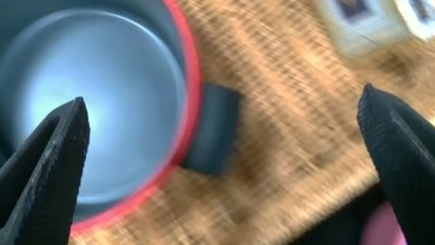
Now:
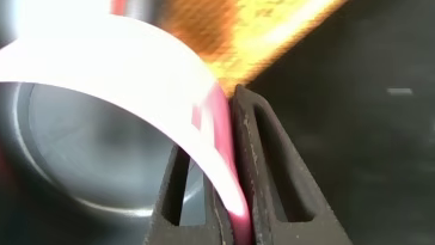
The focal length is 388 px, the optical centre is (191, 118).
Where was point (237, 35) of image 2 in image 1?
[279, 161]
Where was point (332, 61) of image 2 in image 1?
[370, 200]
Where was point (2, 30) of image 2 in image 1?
[15, 116]
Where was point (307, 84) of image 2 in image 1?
[345, 220]
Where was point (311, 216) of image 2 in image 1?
on the gripper
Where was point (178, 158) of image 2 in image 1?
on the gripper
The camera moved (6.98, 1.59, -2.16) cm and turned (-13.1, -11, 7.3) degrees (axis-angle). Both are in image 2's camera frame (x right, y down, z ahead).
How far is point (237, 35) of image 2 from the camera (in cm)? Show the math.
Same point in image 1: (279, 161)
Lens distortion: small
With the camera's turn undone = (279, 161) rotated by (13.1, 11, -7.3) degrees = (362, 54)
Disparity in x = 362 − 237 = 125 px
Pixels from centre = 362 − 191 = 171 px
Depth = (focal length × move right − pixels from centre × move ahead) ÷ disparity = (388 × 6.98 − 171 × (-2.16)) ÷ 125 = (2708.24 − (-369.36)) ÷ 125 = 3077.6 ÷ 125 = 24.6 cm
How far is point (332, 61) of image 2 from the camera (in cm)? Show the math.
Same point in image 1: (370, 200)
Lens distortion: small
With the camera's turn undone = (370, 200) rotated by (13.1, 11, -7.3) degrees = (471, 84)
Disparity in x = 471 − 332 = 139 px
Pixels from centre = 471 − 191 = 280 px
Depth = (focal length × move right − pixels from centre × move ahead) ÷ disparity = (388 × 6.98 − 280 × (-2.16)) ÷ 139 = (2708.24 − (-604.8)) ÷ 139 = 3313.04 ÷ 139 = 23.8 cm
